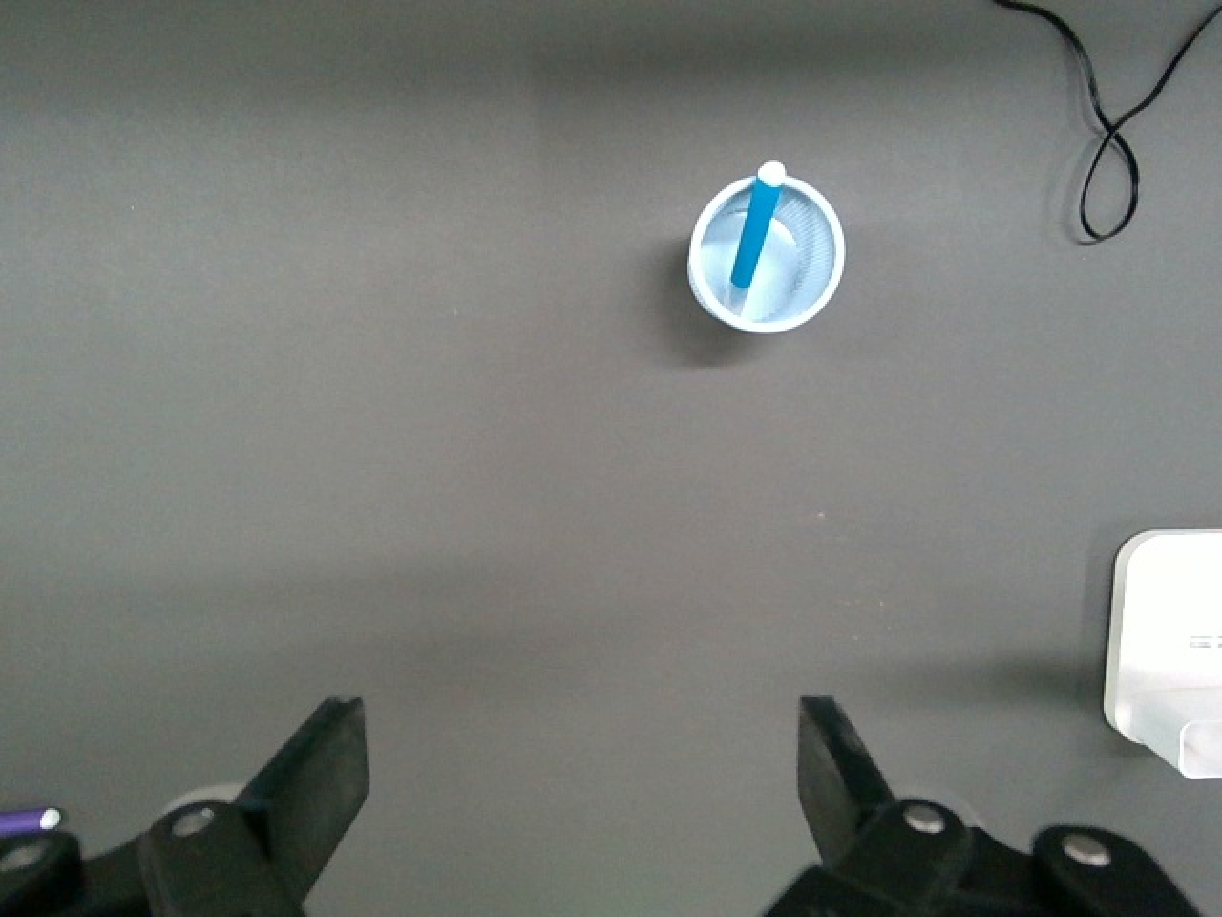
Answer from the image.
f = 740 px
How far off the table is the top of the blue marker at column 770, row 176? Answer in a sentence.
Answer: The top of the blue marker at column 770, row 176 is 4.7 inches above the table.
